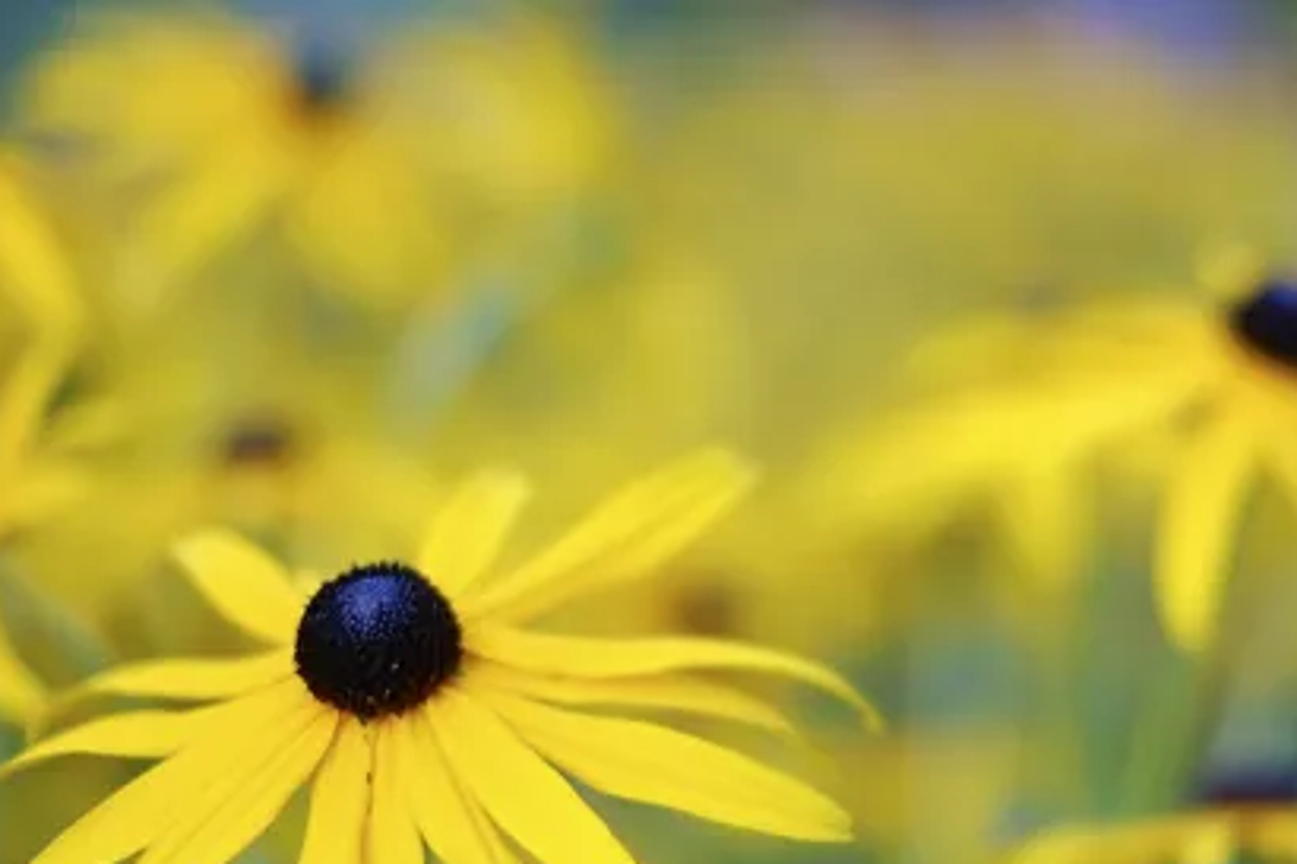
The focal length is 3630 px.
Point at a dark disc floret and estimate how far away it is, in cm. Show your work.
Position in the image: (378, 640)
Opposite edges: (295, 659), (457, 625)
Size in pixels = √((457 - 295)² + (659 - 625)²) = 166 px
True size ≈ 1.4 cm
Depth = focal length × true size / size in pixels = 3630 × 1.4 / 166 = 30.6 cm
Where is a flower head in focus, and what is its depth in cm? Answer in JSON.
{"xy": [419, 764], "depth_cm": 29.8}
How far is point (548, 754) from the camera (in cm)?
30.2
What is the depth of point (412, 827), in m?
0.293
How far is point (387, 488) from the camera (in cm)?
38.1
